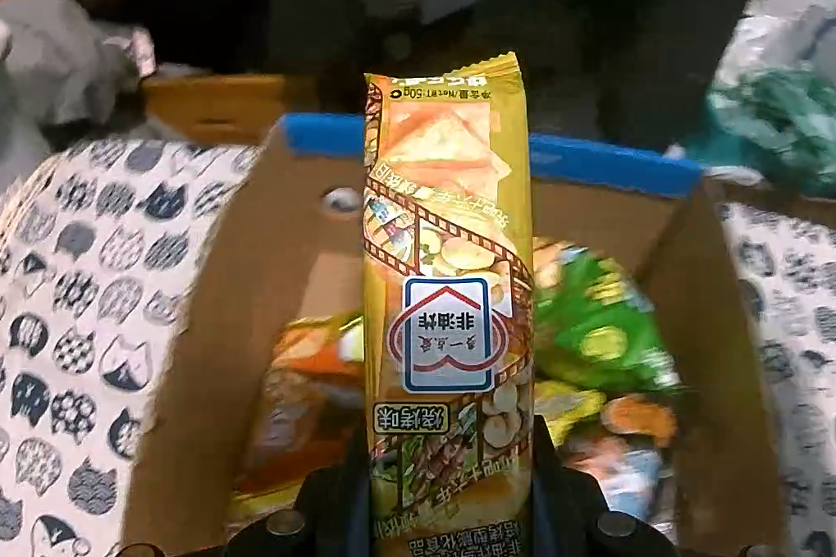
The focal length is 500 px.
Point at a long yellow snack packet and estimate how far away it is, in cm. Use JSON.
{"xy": [449, 270], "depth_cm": 10.4}
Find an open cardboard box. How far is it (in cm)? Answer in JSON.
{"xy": [219, 335], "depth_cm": 20.1}
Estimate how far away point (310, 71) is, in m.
0.659
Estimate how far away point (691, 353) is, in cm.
23.6
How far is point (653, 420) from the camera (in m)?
0.211
